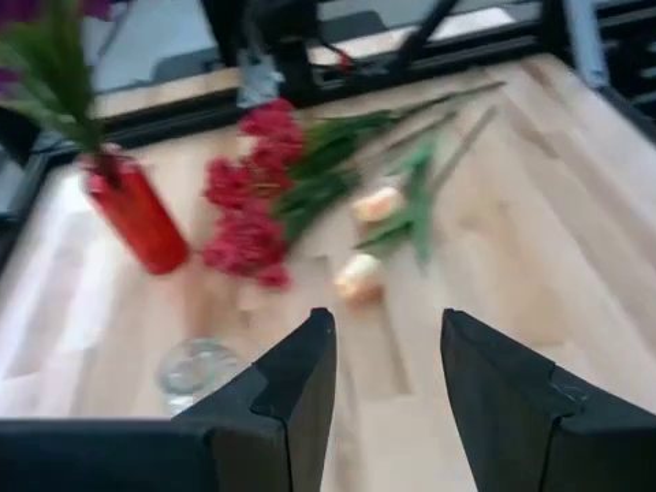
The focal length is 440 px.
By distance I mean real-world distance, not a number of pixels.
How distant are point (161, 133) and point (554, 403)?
0.652m

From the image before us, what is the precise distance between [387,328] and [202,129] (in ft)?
1.361

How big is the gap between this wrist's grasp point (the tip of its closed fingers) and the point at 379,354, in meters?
0.255

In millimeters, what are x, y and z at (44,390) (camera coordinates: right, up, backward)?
(-246, -125, -392)

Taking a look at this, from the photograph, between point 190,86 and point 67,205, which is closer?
point 67,205

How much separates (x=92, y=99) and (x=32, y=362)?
24.8 centimetres

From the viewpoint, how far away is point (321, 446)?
3.32 inches

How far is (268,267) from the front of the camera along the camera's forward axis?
425 mm

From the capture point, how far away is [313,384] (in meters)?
0.073

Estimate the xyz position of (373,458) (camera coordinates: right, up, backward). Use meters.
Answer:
(0.032, -0.147, -0.302)

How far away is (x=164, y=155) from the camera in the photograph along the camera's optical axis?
60.8cm

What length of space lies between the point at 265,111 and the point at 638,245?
1.379 ft

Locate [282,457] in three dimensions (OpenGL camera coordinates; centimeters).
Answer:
(-0.6, -2.7, -5.6)

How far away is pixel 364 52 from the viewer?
67.3cm

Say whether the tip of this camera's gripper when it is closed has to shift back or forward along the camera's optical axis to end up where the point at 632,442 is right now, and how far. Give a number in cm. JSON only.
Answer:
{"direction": "back", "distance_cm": 6.6}

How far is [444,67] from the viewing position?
1.990 feet

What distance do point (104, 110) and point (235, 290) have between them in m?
0.457

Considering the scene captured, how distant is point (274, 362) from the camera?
7.6 cm

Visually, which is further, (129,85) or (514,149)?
(129,85)

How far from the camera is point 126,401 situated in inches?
14.57

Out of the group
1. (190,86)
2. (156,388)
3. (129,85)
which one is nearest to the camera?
(156,388)

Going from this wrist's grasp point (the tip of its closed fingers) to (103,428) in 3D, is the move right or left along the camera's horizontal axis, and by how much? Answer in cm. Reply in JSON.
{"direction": "left", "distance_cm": 3.4}

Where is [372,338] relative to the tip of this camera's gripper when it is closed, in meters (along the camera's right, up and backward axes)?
(0.022, -0.056, -0.256)

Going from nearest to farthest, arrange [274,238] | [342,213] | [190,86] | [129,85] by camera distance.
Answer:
1. [274,238]
2. [342,213]
3. [190,86]
4. [129,85]

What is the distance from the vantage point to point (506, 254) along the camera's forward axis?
1.294 ft

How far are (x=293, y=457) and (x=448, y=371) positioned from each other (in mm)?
48

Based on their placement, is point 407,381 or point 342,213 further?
point 342,213
